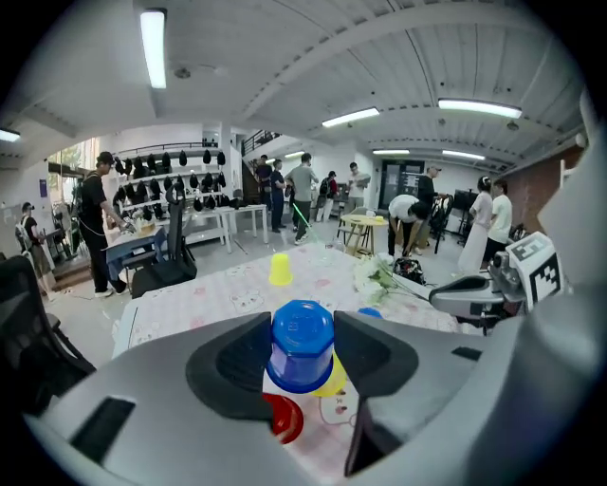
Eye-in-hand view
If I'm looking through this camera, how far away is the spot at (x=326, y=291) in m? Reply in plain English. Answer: The spot at (x=326, y=291) sits about 0.379 m away.
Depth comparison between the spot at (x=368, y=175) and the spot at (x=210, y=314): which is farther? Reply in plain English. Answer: The spot at (x=368, y=175), it's more distant.
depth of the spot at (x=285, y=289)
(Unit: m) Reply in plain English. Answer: Estimated at 0.385 m.
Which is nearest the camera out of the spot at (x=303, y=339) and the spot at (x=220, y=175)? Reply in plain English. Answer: The spot at (x=303, y=339) is closer.
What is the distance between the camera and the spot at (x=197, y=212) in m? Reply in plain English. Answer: Estimated at 2.249 m.
